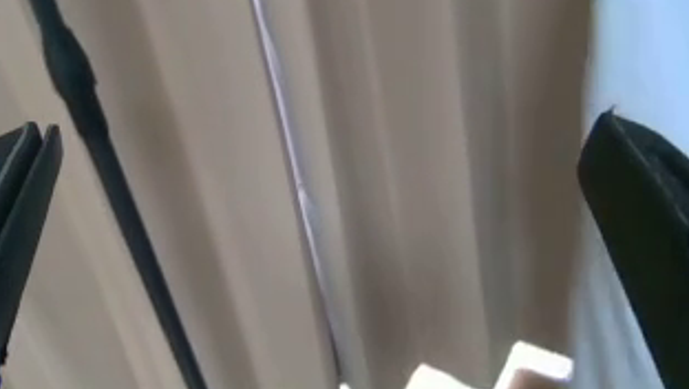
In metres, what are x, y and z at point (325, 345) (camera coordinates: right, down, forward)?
(-0.032, 0.227, 1.105)

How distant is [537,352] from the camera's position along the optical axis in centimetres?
124.3

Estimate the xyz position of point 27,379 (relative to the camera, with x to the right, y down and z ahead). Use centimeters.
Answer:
(-49.5, 28.8, 109.2)

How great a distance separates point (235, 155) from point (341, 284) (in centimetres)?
25.4

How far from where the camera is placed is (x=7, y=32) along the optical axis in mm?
711

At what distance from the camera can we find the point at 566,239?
1066 millimetres

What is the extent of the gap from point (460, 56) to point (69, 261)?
56.9cm

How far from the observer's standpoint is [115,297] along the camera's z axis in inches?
39.75

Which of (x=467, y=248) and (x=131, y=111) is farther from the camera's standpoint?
(x=467, y=248)

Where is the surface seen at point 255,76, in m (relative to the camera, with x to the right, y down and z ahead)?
(-0.100, -0.130, 0.788)

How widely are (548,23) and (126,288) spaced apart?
64.1 centimetres

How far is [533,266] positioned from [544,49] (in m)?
0.363

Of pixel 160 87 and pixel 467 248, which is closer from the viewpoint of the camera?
pixel 160 87

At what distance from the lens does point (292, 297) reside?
3.400 ft

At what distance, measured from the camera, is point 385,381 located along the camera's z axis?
1.199m

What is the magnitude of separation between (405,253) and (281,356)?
271mm

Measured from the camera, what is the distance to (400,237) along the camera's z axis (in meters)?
1.030

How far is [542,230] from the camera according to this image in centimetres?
104.5

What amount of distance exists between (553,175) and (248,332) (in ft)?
1.656

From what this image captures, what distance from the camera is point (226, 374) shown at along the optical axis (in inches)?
45.94
